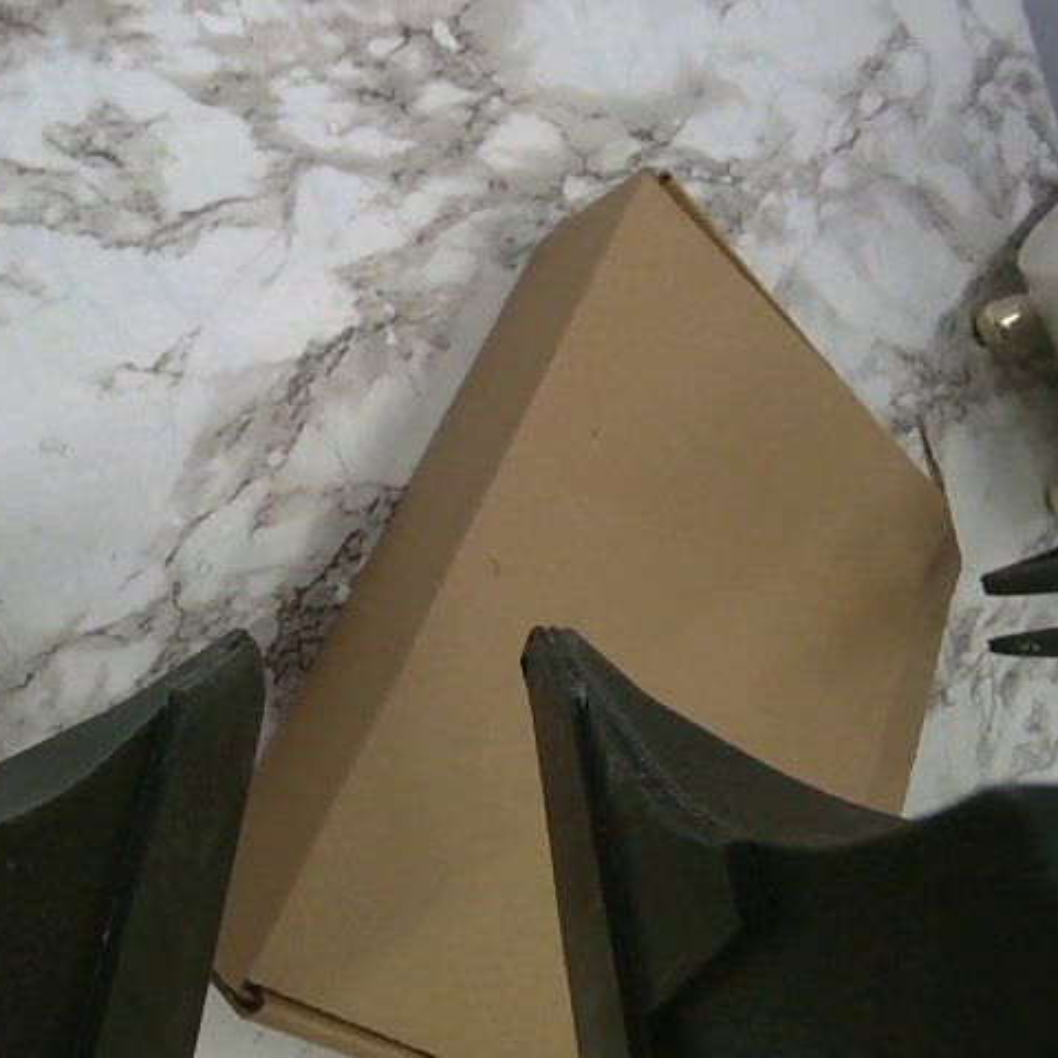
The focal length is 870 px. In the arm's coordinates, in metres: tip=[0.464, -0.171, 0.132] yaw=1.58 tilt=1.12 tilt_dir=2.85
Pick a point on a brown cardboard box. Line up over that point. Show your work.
Brown cardboard box: pixel (653, 474)
Where the gripper would land: (199, 660)
Gap right in the picture ≈ 0.116 m
Gap up in the picture ≈ 0.054 m
Picture right, in the arm's axes = (cos(yaw), sin(yaw)) = (cos(1.58), sin(1.58)) = (-0.009, 1.000)
Picture up, in the arm's axes = (-sin(yaw), cos(yaw)) = (-1.000, -0.009)
Move = gap right × picture right + gap up × picture up = 0.116 × (-0.009, 1.000) + 0.054 × (-1.000, -0.009) = (-0.055, 0.116) m
Target = tip + move = (0.464, -0.171) + (-0.055, 0.116) = (0.409, -0.055) m
Distance to move = √((-0.055)² + 0.116²) = 0.128 m
Lined up already (within 0.02 m)? 0.128 ≥ 0.02, so no
